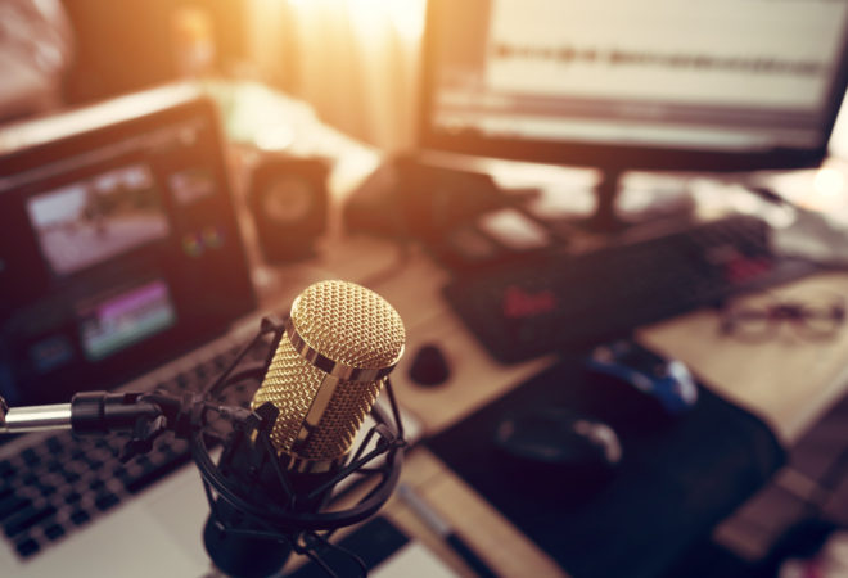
Q: Tell me the width of the computer mouse near (556, 448) in the real world. Use a full sentence.
A: In reality, the computer mouse near (556, 448) is 2.6 in wide.
Q: How long does the eyeglasses measure from end to end? Use a full sentence.
A: The maximum extent of the eyeglasses is roughly 4.8 in.
Q: How long is the computer mouse near (556, 448)? Use a full sentence.
A: Judging from the image, the computer mouse near (556, 448) is about 4.0 in long.
